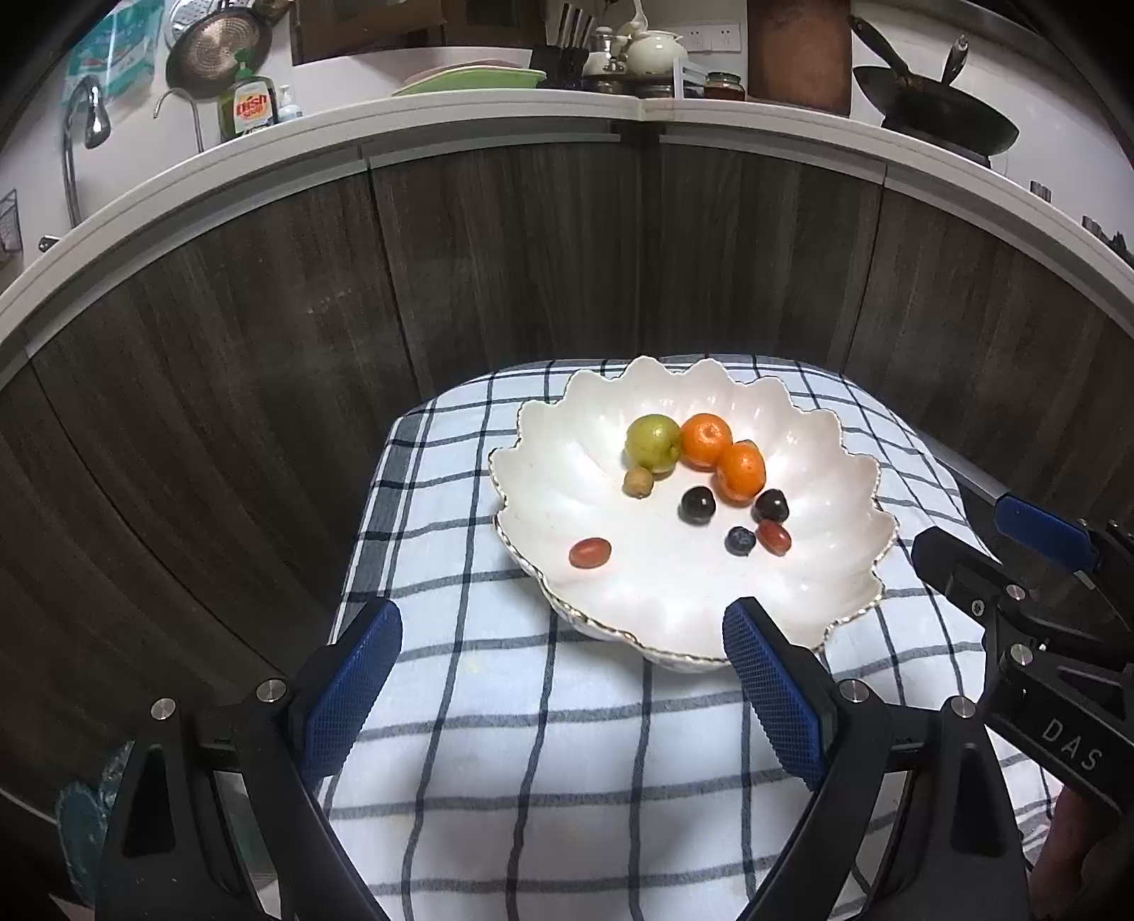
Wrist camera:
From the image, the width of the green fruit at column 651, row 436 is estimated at 4 cm.
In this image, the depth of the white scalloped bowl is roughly 28 cm.
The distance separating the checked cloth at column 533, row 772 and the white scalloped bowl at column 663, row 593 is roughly 14 cm.
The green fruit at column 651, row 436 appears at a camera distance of 33 cm.
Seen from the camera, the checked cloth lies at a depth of 20 cm.
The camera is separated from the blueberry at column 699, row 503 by 31 cm.
